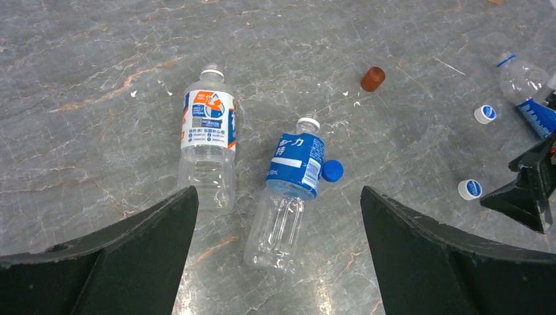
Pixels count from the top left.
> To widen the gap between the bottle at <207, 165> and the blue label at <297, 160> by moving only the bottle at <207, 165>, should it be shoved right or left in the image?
left
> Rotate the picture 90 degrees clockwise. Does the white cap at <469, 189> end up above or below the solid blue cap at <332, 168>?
below
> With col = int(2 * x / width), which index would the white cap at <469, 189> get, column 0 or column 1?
column 1
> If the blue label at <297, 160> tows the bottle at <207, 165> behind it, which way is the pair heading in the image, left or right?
right
